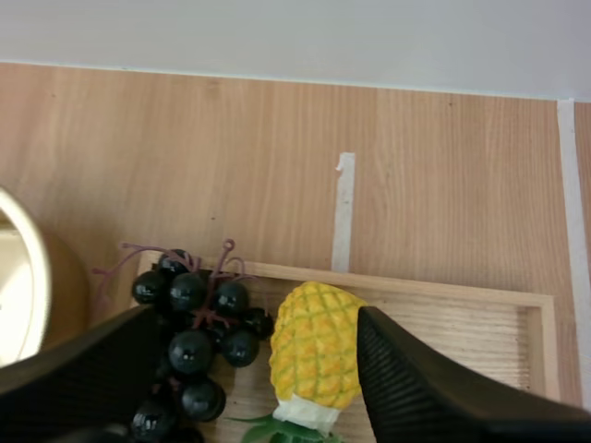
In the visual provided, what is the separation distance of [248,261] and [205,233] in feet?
0.126

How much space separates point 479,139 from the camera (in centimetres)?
26.8

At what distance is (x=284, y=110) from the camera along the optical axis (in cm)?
27.9

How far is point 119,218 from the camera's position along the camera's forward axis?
265 mm

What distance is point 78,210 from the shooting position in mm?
267

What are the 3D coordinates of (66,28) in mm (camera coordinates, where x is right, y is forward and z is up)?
(-164, 251, 140)

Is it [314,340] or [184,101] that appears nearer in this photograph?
[314,340]

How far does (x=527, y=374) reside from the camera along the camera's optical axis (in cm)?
22.1

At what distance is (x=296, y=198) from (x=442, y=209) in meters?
0.105

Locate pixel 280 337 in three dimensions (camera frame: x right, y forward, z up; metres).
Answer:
(-0.009, 0.188, -0.059)

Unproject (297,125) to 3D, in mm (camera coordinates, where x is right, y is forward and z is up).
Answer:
(0, 276, 77)

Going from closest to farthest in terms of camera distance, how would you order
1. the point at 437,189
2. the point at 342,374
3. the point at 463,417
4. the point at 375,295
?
the point at 463,417 < the point at 342,374 < the point at 375,295 < the point at 437,189

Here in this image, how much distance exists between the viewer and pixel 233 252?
25.6 centimetres

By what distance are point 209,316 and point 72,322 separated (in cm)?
9.2

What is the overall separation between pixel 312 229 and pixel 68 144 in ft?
0.669

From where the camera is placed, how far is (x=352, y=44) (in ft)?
0.784

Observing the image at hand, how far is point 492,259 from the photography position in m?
0.247

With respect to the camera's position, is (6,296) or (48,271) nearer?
(48,271)

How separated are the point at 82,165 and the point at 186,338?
0.181 metres

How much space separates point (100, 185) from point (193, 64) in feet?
0.388

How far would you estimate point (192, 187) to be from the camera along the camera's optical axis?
268 mm

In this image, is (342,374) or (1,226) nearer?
(342,374)

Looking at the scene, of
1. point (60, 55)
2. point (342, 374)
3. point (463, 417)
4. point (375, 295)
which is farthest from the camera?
point (60, 55)
